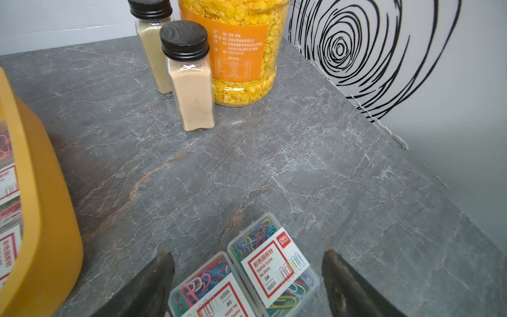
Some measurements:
Which way, and how far, should the hand shift sideways to be centered on the jar at (243, 24) (mm)?
6 millimeters left
How far forward until the jaws are level with the jar at (243, 24)?
[A] 55 millimeters
[B] 250 millimeters
[C] 151 millimeters
[D] 91 millimeters
C
vertical offset, wrist-cam image, gripper line to the jar at (243, 24)
[A] 120 millimeters up
[B] 120 millimeters down
A
